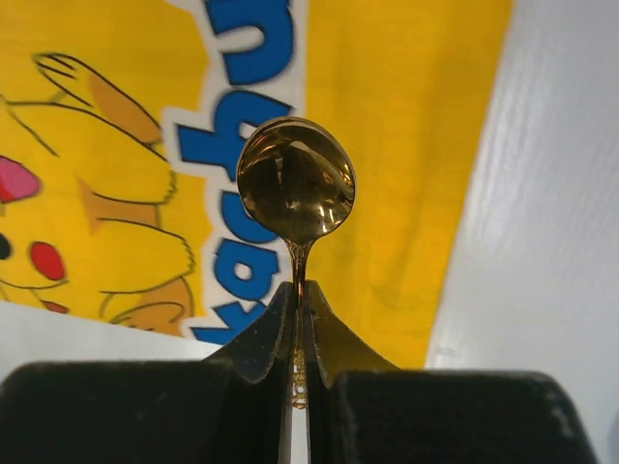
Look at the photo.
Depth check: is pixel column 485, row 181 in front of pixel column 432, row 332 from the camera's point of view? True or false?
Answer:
true
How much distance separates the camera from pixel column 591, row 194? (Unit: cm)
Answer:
around 18.6 cm
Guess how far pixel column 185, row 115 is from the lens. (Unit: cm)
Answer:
around 20.9 cm
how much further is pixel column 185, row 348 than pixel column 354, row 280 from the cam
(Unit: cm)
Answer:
around 6.3 cm
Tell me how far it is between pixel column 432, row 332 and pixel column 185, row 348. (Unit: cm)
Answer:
around 18.9 cm
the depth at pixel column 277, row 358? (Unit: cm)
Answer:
around 7.5 cm
